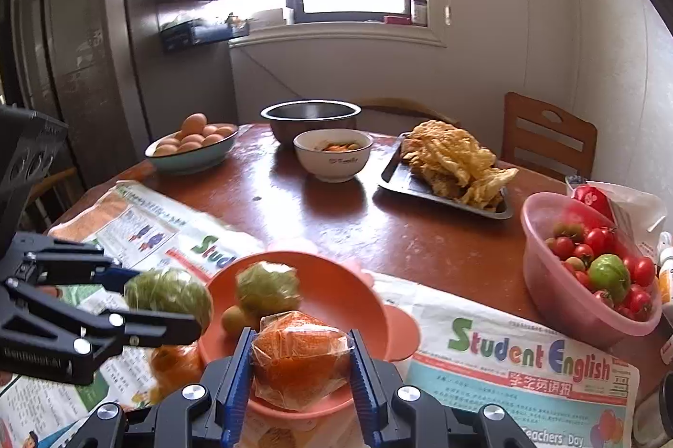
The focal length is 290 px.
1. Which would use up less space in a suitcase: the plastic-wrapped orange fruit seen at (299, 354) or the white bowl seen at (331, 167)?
the plastic-wrapped orange fruit
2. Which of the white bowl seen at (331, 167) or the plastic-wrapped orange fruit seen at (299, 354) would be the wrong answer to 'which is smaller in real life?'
the white bowl
